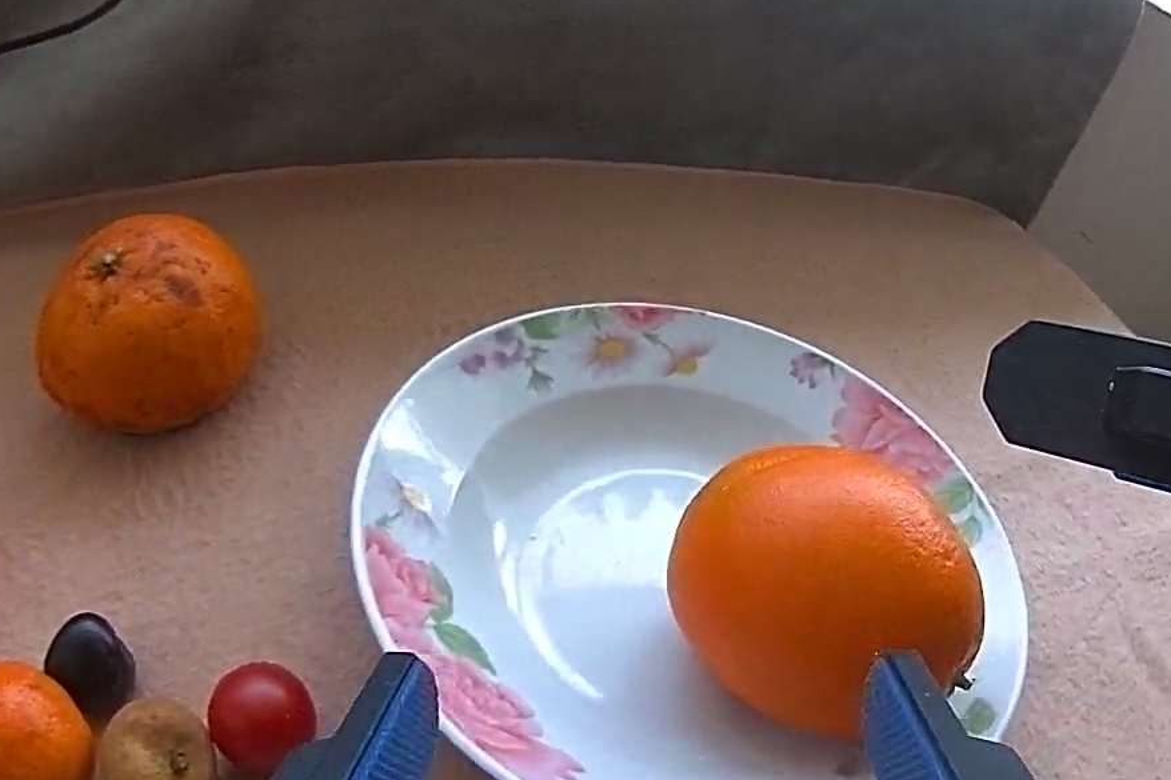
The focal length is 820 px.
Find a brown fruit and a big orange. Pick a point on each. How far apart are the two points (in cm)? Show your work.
Brown fruit: at (151, 748), depth ≈ 13.5 cm
Big orange: at (811, 563), depth ≈ 15.8 cm
Gap in the image plane ≈ 13.8 cm
Depth gap = 15.8 − 13.5 = 2.3 cm
Straight-line distance = √(gap in the image plane² + depth gap²) = √(13.8² + 2.3²) = 14.0 cm
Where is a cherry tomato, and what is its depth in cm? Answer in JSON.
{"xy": [263, 712], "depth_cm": 15.4}
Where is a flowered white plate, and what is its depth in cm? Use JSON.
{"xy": [530, 478], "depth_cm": 23.1}
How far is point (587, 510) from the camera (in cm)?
23.4
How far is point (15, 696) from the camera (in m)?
0.125
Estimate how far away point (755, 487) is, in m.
0.174
